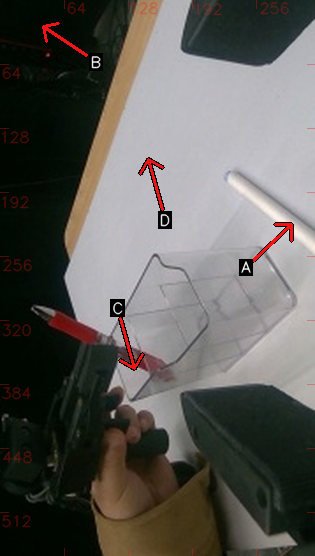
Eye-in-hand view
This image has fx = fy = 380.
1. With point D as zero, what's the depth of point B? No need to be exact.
1385 mm
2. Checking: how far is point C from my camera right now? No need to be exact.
344 mm
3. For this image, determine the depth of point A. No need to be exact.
275 mm
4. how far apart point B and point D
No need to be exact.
1843 mm
